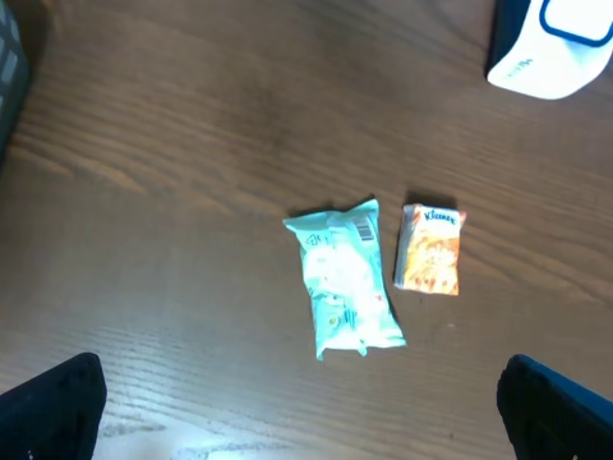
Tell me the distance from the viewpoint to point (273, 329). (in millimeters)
355 millimeters.
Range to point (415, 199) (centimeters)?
38.5 centimeters.
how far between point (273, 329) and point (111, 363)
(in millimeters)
133 millimeters.
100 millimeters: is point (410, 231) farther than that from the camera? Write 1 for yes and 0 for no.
1
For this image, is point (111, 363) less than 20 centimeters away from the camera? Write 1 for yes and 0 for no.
0
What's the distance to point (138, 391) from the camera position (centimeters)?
33.1 centimeters.
